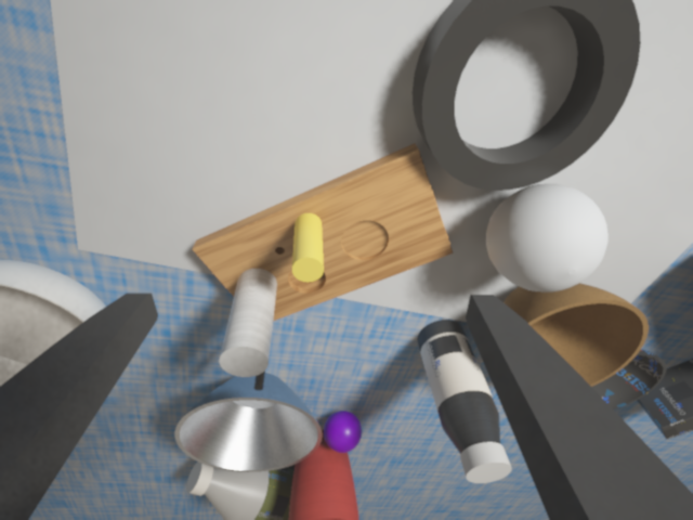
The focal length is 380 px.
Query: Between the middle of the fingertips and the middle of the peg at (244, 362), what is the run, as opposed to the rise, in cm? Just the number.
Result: 10.2
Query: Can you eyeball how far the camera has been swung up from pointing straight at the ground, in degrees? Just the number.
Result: 38
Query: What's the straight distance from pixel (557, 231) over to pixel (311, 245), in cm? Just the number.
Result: 13.6
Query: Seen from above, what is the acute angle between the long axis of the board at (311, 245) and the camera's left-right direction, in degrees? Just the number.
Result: 24
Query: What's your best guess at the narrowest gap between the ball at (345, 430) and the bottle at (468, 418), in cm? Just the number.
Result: 10.6
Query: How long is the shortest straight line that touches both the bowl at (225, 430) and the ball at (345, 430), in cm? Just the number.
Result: 2.4
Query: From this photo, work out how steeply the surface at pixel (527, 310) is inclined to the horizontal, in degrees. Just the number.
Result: 72
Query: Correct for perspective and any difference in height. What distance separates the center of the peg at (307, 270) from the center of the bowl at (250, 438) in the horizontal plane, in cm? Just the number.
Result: 20.5
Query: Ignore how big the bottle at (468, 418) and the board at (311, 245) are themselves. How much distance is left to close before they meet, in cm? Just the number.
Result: 7.6
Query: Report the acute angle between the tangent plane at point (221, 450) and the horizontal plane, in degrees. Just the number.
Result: 58
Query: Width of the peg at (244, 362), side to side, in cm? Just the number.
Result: 2.8
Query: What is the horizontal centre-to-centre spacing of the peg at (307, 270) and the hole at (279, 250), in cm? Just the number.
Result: 2.9
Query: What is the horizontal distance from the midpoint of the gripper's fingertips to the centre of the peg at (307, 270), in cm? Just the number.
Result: 4.4
